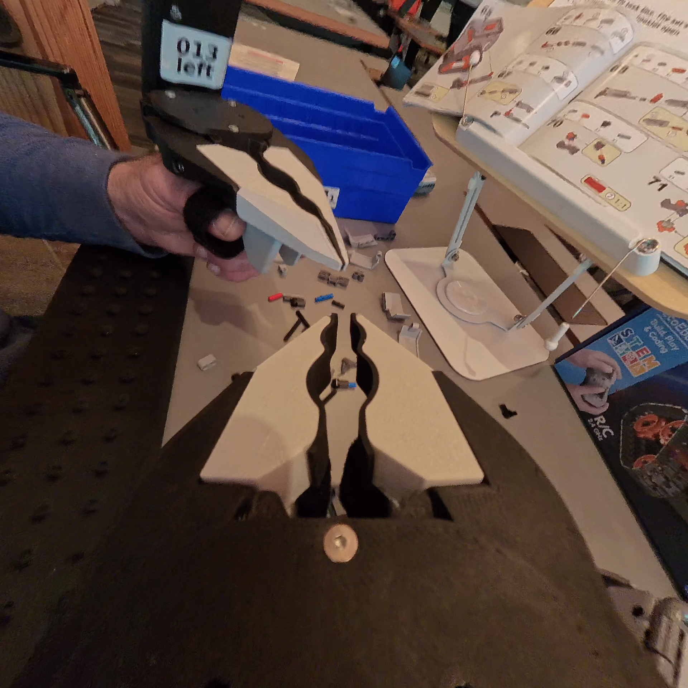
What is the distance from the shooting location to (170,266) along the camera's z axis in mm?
291

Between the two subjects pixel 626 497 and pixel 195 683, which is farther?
pixel 626 497

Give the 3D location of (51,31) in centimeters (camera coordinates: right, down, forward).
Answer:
(-41.5, -44.3, 41.0)

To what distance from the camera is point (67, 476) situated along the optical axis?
17.5 centimetres

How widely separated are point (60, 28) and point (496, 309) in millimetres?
755

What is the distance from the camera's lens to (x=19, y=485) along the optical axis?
0.549 feet

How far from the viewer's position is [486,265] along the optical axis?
475mm

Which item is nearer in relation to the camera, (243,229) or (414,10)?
(243,229)

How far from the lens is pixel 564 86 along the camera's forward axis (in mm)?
246

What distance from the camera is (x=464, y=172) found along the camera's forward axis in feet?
2.313

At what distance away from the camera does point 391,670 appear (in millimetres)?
37

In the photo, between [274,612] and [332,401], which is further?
[332,401]

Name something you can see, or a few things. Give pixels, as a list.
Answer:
- blue parts bin (353, 149)

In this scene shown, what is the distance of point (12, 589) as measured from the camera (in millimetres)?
144

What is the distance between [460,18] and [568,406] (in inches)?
107.71

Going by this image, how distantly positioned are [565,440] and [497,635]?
352 millimetres

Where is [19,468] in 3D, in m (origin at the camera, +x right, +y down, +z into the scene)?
(-0.193, 0.074, 0.171)

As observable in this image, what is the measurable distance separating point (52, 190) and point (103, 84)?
51.8 centimetres
